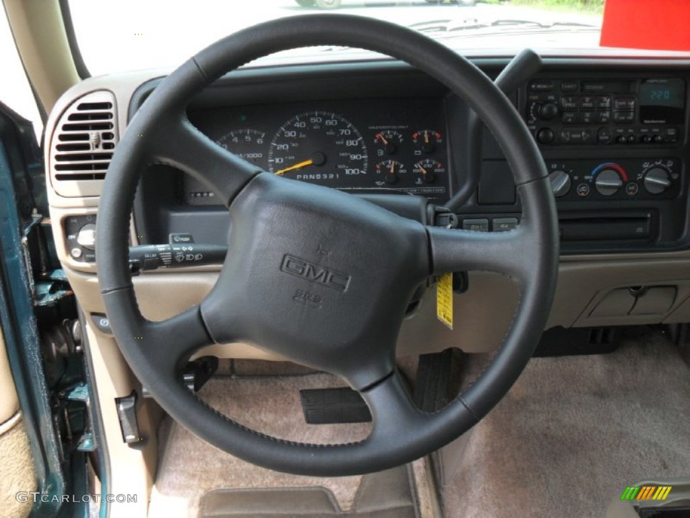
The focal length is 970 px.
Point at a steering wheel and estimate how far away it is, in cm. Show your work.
Position in the image: (321, 260)
Edges: (104, 187), (538, 336)
Size in the image = √((538 − 104)² + (336 − 187)²) = 459 px
Actual size ≈ 42.5 cm
Depth = focal length × actual size ÷ size in the image = 970 × 42.5 ÷ 459 = 89.8 cm
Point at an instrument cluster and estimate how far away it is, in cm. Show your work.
Position in the image: (336, 144)
Edges: (191, 121), (448, 148)
Size in the image = √((448 − 191)² + (148 − 121)²) = 258 px
Actual size ≈ 30.3 cm
Depth = focal length × actual size ÷ size in the image = 970 × 30.3 ÷ 258 = 113.9 cm
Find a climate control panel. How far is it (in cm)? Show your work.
Position in the image: (615, 179)
Edges: (549, 179), (680, 179)
Size in the image = 680 − 549 = 131 px
Actual size ≈ 15.5 cm
Depth = focal length × actual size ÷ size in the image = 970 × 15.5 ÷ 131 = 114.8 cm
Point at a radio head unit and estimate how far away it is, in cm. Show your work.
Position in the image: (606, 111)
Edges: (525, 111), (684, 111)
Size in the image = 684 − 525 = 159 px
Actual size ≈ 18.5 cm
Depth = focal length × actual size ÷ size in the image = 970 × 18.5 ÷ 159 = 112.9 cm
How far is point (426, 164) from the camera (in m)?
1.146
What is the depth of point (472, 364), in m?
1.432
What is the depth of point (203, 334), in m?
0.920
